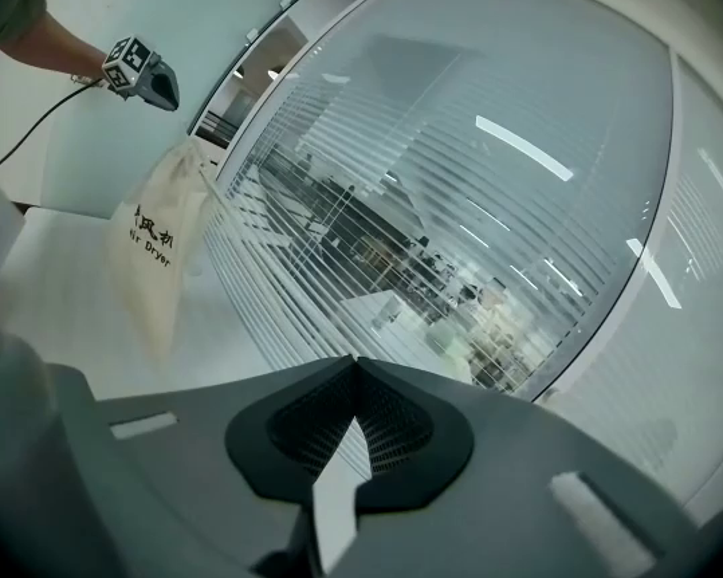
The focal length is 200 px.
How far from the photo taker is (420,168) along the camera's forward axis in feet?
1.139

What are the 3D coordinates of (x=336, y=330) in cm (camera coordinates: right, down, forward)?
(-5.3, 8.8, 42.5)

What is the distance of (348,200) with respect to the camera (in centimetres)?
41.6

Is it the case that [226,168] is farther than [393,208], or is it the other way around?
[226,168]

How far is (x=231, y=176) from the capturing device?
59.3 centimetres

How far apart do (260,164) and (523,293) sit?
2.488 feet

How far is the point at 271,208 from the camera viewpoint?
0.507 m

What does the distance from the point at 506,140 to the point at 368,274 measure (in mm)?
377

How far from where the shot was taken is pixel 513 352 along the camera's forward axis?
288 millimetres

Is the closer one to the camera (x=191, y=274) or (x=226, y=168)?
(x=191, y=274)

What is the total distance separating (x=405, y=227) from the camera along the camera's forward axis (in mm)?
366

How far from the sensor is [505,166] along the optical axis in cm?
27.7

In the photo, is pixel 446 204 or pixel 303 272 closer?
pixel 446 204

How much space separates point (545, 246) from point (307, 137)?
61.1cm

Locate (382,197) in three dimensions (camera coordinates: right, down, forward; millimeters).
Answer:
(44, -184, 383)

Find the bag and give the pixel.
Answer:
[152,260]

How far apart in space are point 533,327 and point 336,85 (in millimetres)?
759

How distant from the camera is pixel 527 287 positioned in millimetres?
277
